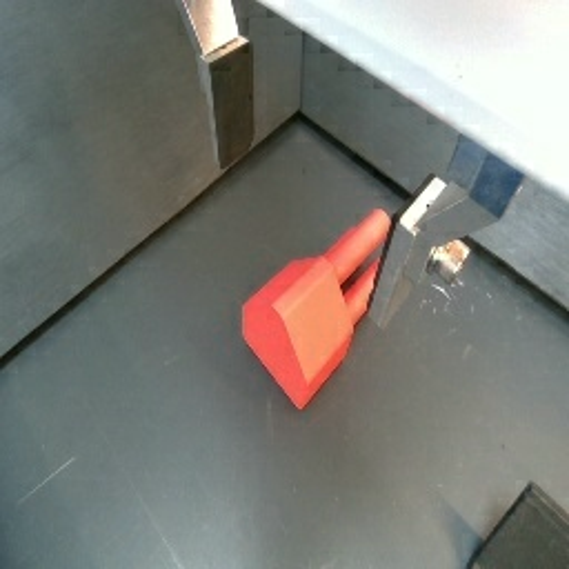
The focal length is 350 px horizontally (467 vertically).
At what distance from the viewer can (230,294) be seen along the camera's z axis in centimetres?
24.5

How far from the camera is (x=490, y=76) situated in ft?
0.201

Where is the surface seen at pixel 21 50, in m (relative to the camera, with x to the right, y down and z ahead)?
(-0.155, -0.108, 0.209)

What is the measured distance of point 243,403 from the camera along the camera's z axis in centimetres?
21.0

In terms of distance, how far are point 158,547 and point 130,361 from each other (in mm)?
85

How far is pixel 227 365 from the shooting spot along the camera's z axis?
0.220m

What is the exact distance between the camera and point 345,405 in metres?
0.210

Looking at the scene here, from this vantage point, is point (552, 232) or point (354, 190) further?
point (354, 190)

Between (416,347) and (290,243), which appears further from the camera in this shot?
(290,243)

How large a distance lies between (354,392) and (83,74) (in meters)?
0.234

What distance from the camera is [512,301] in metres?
0.247

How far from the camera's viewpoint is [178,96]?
0.864ft

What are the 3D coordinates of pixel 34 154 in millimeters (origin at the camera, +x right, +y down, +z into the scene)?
(-152, -62, 215)

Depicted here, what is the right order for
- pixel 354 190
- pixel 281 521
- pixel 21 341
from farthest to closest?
1. pixel 354 190
2. pixel 21 341
3. pixel 281 521

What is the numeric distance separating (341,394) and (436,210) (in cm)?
13.0

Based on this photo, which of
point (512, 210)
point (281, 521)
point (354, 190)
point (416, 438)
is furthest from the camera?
point (354, 190)

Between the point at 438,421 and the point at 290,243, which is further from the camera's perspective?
the point at 290,243

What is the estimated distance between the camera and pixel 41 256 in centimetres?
22.0

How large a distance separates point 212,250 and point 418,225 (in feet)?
0.598

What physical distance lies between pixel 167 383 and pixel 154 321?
3.7 cm

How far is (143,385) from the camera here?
0.213 m

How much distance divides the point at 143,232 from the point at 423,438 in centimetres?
21.4

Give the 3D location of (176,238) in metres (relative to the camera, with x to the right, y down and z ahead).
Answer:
(-0.077, -0.027, 0.266)
